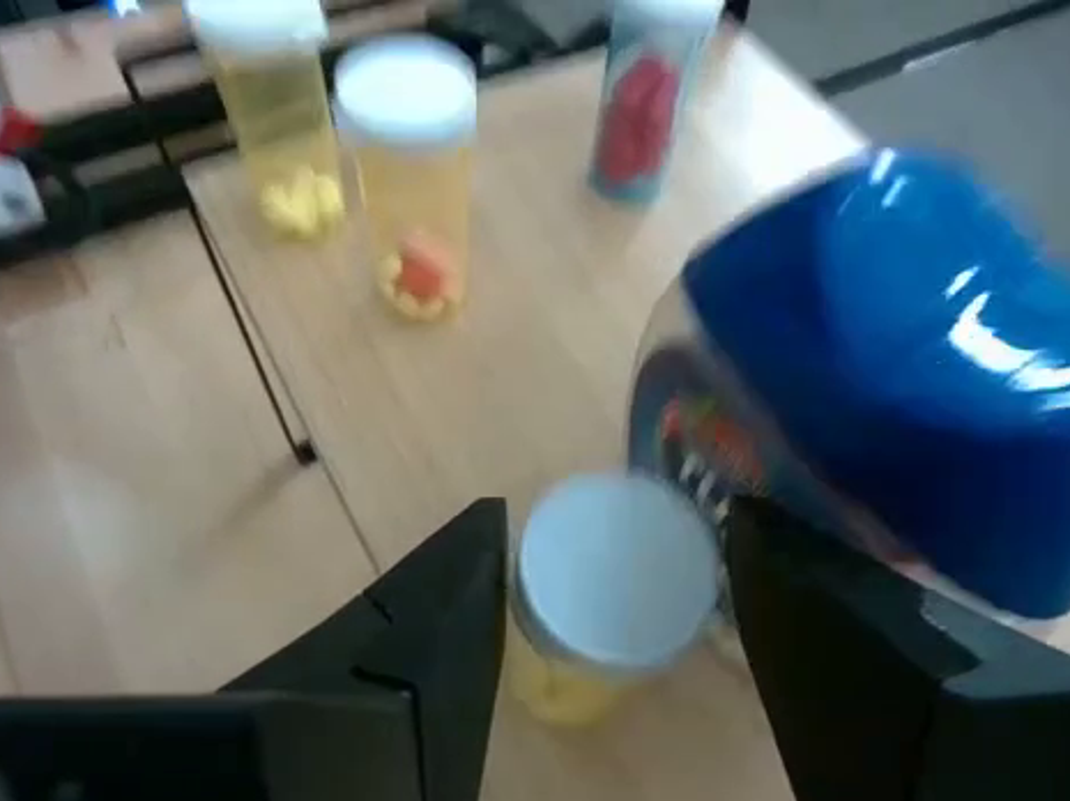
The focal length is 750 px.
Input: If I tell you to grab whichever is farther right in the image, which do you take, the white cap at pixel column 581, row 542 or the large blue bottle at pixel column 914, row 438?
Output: the large blue bottle
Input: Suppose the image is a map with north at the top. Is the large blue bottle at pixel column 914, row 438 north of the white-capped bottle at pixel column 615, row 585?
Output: yes
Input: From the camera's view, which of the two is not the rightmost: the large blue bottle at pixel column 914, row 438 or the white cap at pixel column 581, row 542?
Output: the white cap
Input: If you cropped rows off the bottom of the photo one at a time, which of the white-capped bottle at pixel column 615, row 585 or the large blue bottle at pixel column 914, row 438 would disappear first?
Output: the white-capped bottle
